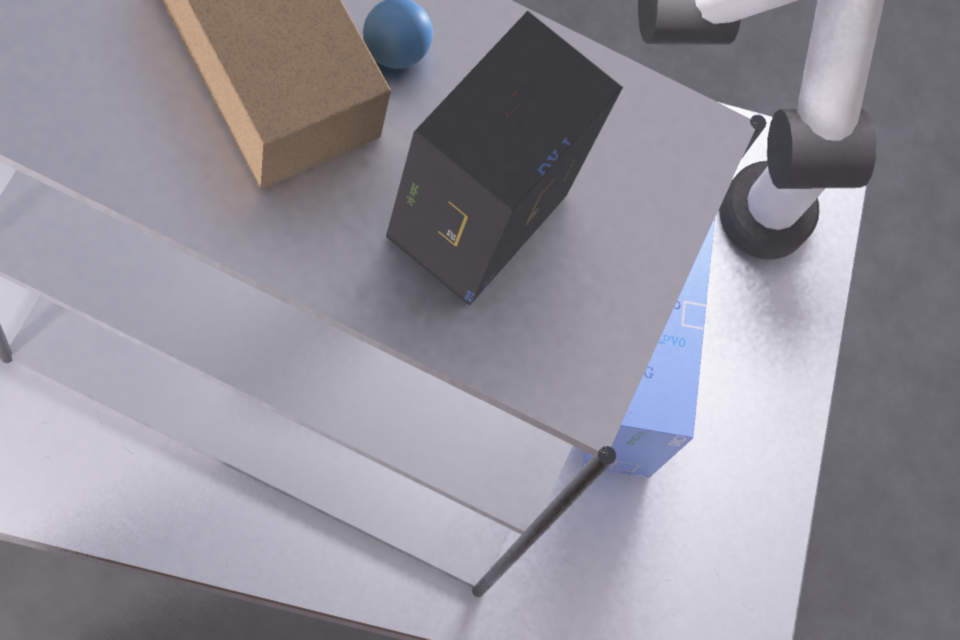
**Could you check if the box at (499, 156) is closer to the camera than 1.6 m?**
yes

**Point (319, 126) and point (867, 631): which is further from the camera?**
point (867, 631)

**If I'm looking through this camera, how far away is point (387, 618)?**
1.50 m

